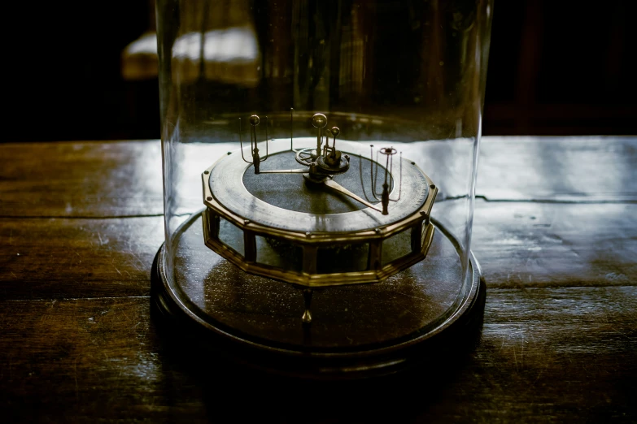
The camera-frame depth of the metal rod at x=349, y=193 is 1.02 m.
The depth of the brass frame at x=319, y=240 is 0.93 m.
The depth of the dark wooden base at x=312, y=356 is 0.92 m.
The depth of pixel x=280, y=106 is 1.25 m.
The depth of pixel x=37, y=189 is 1.28 m.
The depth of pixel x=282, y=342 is 0.94 m.
